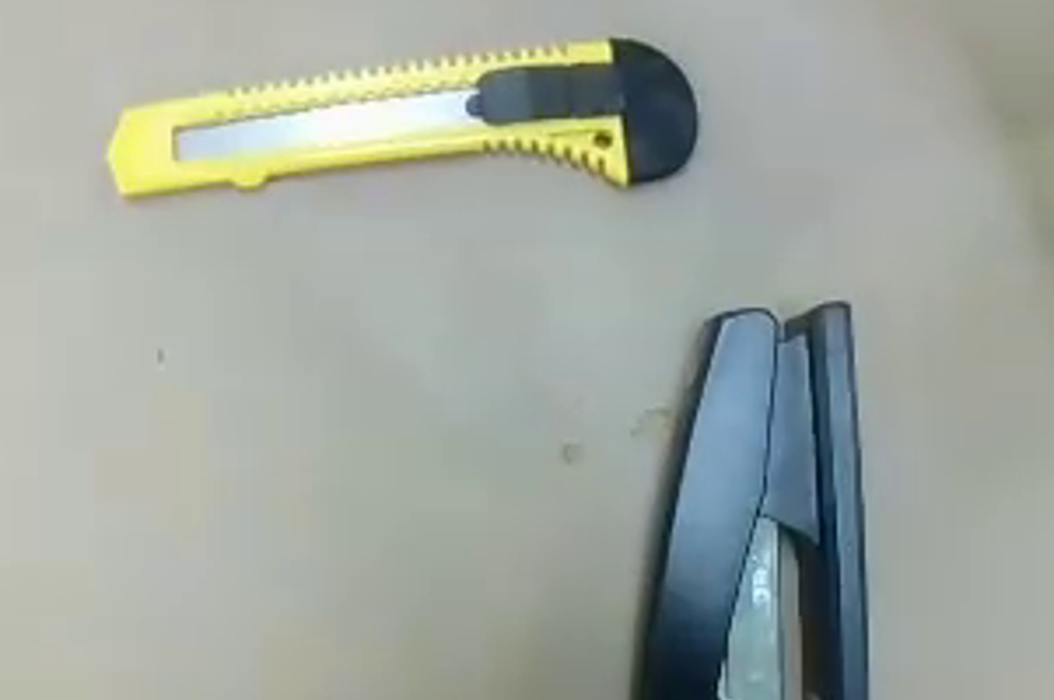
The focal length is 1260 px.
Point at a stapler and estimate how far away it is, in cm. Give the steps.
Pixel: (772, 432)
Edges: (660, 549), (863, 549)
Span in the image = 863 − 660 = 203 px
Actual span ≈ 4.9 cm
Depth = focal length × actual span ÷ span in the image = 1260 × 4.9 ÷ 203 = 30.4 cm
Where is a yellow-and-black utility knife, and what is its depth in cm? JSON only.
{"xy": [607, 110], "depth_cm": 30.1}
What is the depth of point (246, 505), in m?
0.313
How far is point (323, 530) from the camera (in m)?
0.315
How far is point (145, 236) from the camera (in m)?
0.306
